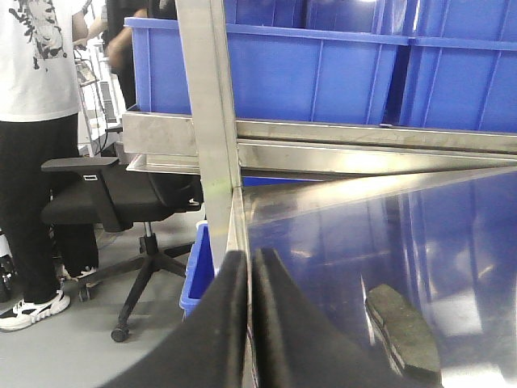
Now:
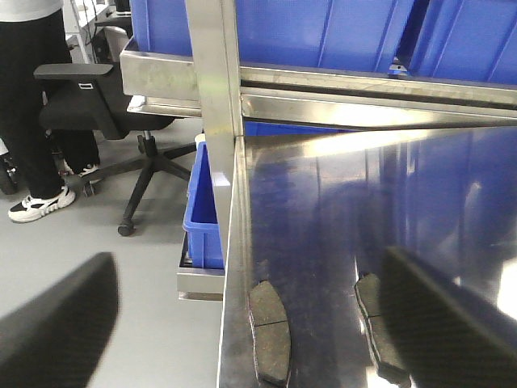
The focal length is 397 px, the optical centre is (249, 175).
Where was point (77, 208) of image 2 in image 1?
[70, 313]
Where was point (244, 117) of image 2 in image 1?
[241, 168]
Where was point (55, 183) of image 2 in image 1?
[50, 286]
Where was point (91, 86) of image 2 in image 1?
[96, 178]
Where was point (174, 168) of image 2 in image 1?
[174, 265]
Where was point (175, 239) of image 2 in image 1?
hidden
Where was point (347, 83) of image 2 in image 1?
[341, 133]
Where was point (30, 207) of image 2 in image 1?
[21, 313]
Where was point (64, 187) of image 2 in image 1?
[59, 291]
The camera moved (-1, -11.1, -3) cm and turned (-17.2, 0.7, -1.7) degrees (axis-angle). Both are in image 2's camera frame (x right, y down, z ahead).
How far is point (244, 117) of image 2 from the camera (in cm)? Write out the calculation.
Same point in image 1: (241, 168)
Lens distortion: small
Without the rotation = (241, 168) rotated by (17.2, -0.7, 1.7) degrees = (238, 44)
Disparity in y = 44 - 117 = -73 px
Pixels from centre = 44 - 175 = -131 px
Depth = (focal length * move down - pixels from centre * move ahead) / disparity = (397 * (-11.1) - (-131) * (-3)) / (-73) = (-4406.7 - 393) / (-73) = -4799.7 / (-73) = 65.7 cm
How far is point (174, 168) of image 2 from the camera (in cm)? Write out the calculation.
Same point in image 1: (174, 265)
Lens distortion: small
Without the rotation = (174, 265) rotated by (17.2, -0.7, 1.7) degrees = (170, 142)
Disparity in y = 142 - 168 = -26 px
Pixels from centre = 142 - 175 = -33 px
Depth = (focal length * move down - pixels from centre * move ahead) / disparity = (397 * (-11.1) - (-33) * (-3)) / (-26) = (-4406.7 - 99) / (-26) = -4505.7 / (-26) = 173.3 cm
